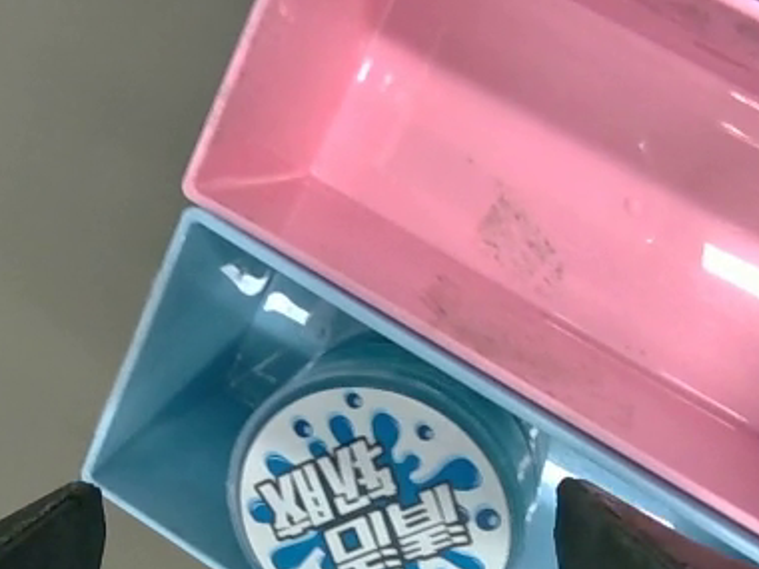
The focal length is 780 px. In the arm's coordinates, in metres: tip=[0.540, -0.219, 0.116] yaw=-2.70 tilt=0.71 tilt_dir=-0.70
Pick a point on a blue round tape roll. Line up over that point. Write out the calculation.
Blue round tape roll: at (382, 484)
Spot straight below the gripper: (345, 481)
Error right in the image ≈ 0.008 m
Error up in the image ≈ 0.000 m
Image right, in the arm's axes = (cos(yaw), sin(yaw)) = (cos(-2.70), sin(-2.70)) = (-0.904, -0.427)
Image up, in the arm's axes = (-sin(yaw), cos(yaw)) = (0.427, -0.904)
Move = error right · image right + error up · image up = 0.008 · (-0.904, -0.427) + 0.000 · (0.427, -0.904) = (-0.007, -0.003) m
Target = tip + move = (0.540, -0.219) + (-0.007, -0.003) = (0.533, -0.222) m
Distance to move = √((-0.007)² + (-0.003)²) = 0.008 m
Lined up to begin with (within 0.02 m)? 0.008 < 0.02, so yes
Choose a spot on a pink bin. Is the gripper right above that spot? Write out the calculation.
Pink bin: at (640, 194)
Spot straight below the gripper: (345, 481)
Error right in the image ≈ 0.052 m
Error up in the image ≈ 0.057 m
Image right, in the arm's axes = (cos(yaw), sin(yaw)) = (cos(-2.70), sin(-2.70)) = (-0.904, -0.427)
Image up, in the arm's axes = (-sin(yaw), cos(yaw)) = (0.427, -0.904)
Move = error right · image right + error up · image up = 0.052 · (-0.904, -0.427) + 0.057 · (0.427, -0.904) = (-0.023, -0.074) m
Target = tip + move = (0.540, -0.219) + (-0.023, -0.074) = (0.517, -0.293) m
Distance to move = √((-0.023)² + (-0.074)²) = 0.077 m
Lined up (within 0.02 m)? 0.077 ≥ 0.02, so no
